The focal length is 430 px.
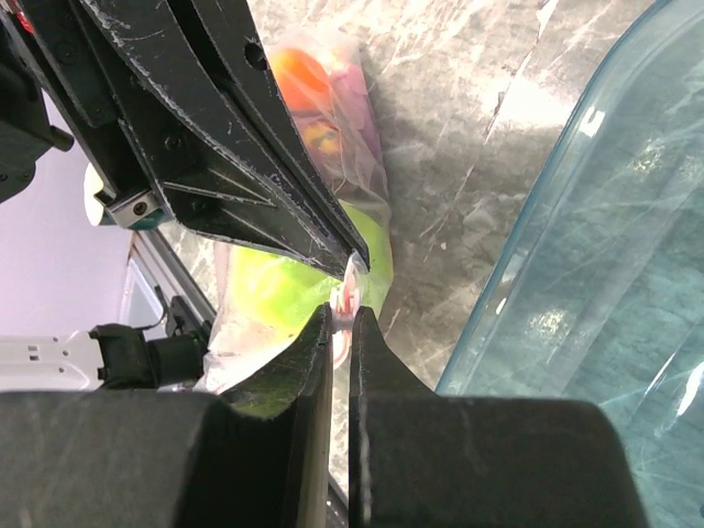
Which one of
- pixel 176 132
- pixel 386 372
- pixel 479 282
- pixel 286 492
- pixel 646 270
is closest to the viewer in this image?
pixel 286 492

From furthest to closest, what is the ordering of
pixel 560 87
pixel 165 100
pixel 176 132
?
pixel 560 87, pixel 176 132, pixel 165 100

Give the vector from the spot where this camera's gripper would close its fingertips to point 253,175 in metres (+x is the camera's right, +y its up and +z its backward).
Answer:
(-0.029, 0.046, 0.010)

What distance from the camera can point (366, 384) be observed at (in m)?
0.081

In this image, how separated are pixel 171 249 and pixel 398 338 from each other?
45.6 cm

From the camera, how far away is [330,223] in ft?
0.489

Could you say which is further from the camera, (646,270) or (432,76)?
(432,76)

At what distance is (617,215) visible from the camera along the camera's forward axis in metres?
0.239

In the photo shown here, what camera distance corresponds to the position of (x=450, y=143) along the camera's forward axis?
1.024ft

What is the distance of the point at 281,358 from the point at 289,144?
7.8cm

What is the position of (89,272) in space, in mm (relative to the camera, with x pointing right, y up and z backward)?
(-469, -18, -742)

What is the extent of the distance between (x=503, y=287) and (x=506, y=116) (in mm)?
135

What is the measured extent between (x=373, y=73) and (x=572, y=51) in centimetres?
16.1

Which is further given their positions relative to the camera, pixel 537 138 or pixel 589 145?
pixel 537 138

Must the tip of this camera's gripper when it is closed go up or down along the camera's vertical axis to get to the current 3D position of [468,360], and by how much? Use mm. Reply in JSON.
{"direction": "down", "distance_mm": 32}

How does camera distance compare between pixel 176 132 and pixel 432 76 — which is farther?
pixel 432 76

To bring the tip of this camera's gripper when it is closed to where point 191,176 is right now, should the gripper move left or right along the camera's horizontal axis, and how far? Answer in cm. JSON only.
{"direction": "left", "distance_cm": 5.8}

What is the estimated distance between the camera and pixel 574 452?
3.1cm

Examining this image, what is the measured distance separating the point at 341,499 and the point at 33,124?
1.252 ft

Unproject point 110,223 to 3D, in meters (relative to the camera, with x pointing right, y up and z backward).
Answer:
(-0.319, 0.048, -0.547)

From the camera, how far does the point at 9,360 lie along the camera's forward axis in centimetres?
38.7

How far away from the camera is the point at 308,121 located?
0.293 meters

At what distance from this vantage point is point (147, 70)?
0.123 metres

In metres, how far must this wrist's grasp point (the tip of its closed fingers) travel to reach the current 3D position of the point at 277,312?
0.068

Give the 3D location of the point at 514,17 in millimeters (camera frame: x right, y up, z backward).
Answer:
(99, 158, -276)

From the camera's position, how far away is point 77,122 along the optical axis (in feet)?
0.481

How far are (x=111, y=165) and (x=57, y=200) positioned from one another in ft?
1.965
